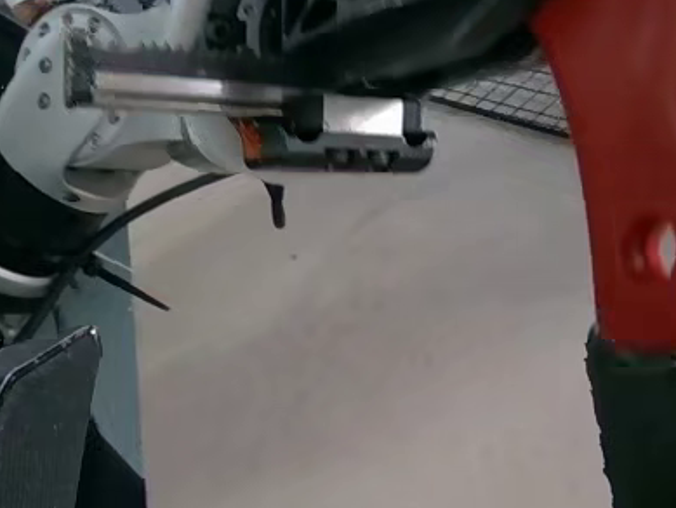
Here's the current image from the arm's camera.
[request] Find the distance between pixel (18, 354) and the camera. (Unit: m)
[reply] 0.082 metres
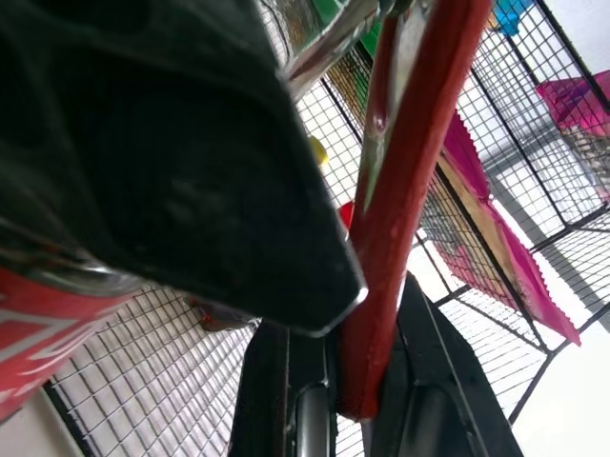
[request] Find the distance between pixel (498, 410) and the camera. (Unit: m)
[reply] 0.057 metres
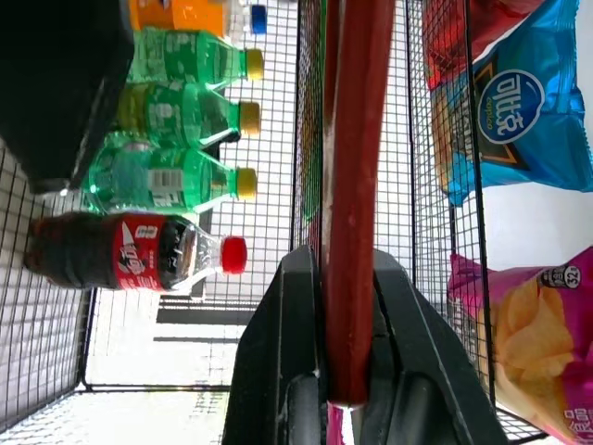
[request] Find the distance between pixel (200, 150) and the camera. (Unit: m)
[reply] 0.334 metres
